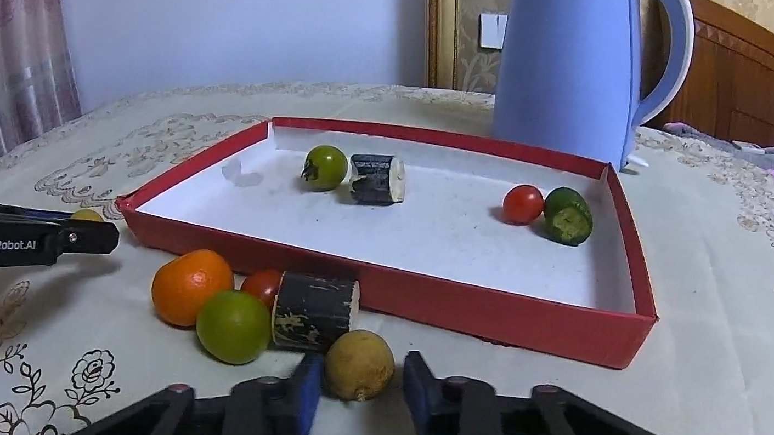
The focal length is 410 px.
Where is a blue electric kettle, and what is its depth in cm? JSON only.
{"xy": [569, 51], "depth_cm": 29.6}
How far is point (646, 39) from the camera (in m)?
0.787
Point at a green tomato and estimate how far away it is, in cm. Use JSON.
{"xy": [232, 327], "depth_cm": 16.3}
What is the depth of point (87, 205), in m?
0.330
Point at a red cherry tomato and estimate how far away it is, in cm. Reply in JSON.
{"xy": [262, 285], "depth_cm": 19.0}
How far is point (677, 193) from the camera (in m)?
0.317
